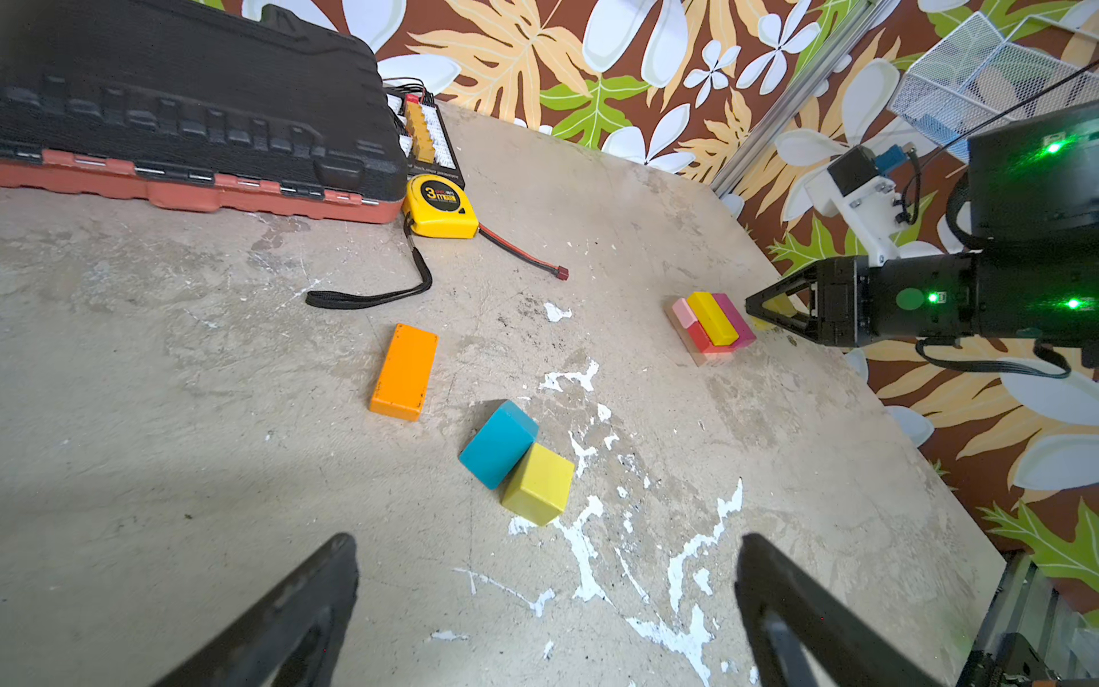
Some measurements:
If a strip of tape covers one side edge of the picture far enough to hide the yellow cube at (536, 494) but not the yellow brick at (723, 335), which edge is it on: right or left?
Left

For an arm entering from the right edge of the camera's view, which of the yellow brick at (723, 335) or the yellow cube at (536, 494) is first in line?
The yellow brick

